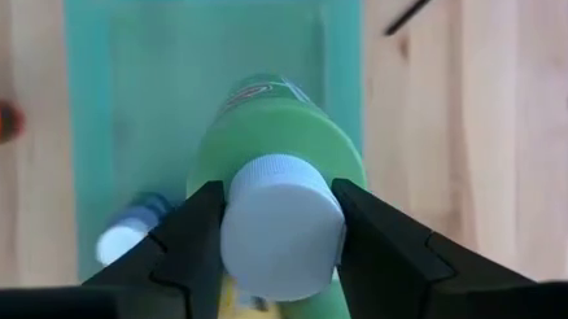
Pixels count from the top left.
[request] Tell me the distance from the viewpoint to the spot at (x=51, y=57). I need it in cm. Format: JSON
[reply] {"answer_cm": 30.5}
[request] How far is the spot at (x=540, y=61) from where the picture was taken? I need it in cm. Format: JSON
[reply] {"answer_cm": 35.3}
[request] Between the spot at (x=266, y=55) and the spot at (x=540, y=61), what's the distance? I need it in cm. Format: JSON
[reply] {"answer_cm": 22.1}
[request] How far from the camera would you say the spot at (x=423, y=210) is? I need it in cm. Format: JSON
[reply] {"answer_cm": 35.4}
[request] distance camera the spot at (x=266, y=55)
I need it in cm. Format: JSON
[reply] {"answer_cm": 32.6}
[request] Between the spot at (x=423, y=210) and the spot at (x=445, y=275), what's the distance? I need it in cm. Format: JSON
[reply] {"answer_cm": 30.3}
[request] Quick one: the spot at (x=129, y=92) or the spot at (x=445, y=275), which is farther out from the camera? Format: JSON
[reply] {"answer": "spot at (x=129, y=92)"}
